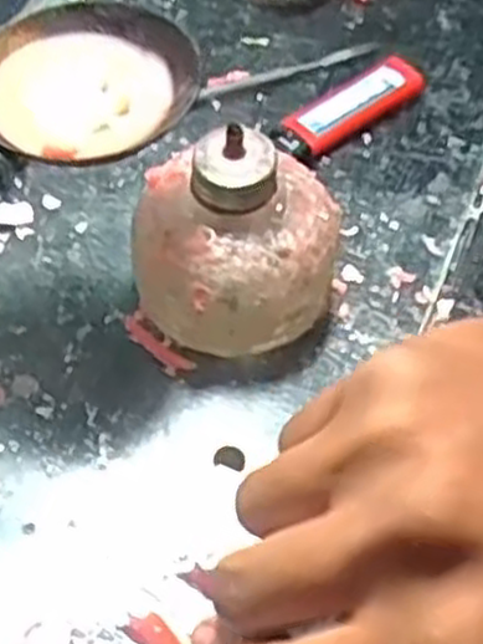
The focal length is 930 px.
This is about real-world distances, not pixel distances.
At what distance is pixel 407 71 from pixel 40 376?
221 millimetres

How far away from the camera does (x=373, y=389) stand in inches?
8.03

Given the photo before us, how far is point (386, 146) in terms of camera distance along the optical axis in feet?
1.419

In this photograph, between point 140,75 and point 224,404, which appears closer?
point 140,75

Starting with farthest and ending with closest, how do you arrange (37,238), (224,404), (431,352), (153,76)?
(37,238), (224,404), (153,76), (431,352)

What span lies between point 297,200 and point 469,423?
15.9cm

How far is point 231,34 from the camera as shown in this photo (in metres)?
0.471

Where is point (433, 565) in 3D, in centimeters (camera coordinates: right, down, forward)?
(3.7, 4.7, 17.9)

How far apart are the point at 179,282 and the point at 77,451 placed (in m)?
0.072

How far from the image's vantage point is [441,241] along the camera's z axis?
402mm

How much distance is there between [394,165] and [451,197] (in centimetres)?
2.9

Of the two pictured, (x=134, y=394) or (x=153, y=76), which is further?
(x=134, y=394)

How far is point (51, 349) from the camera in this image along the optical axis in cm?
35.8

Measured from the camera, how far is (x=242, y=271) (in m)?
0.327

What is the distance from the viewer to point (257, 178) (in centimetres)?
32.3

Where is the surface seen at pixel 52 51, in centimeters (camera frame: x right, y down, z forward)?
(-6.1, -8.6, 30.7)

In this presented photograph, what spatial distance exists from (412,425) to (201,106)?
11.03 inches

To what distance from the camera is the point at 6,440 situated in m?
0.333

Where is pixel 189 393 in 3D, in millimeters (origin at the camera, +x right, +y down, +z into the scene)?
(-20, 27, 349)

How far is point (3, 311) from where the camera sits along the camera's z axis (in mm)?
367

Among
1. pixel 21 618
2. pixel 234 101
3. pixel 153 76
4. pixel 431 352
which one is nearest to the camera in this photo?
pixel 431 352

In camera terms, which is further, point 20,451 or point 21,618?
point 20,451
